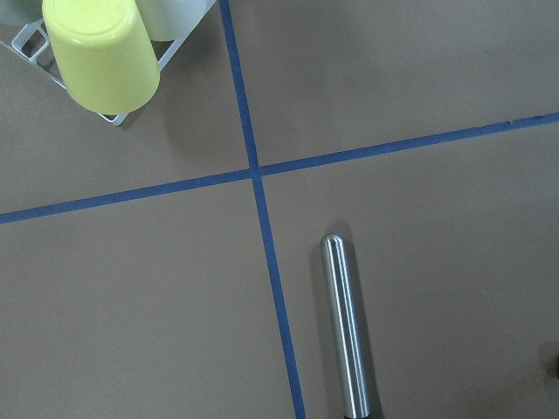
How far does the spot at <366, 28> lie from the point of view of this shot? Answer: 41.6 cm.
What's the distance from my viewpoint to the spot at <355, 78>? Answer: 41.4 cm.
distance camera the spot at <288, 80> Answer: 41.3 cm.
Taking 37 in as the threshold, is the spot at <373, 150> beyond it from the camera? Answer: No.
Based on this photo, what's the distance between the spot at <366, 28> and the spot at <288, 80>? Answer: 9.7 cm.
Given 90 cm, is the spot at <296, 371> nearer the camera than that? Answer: Yes.
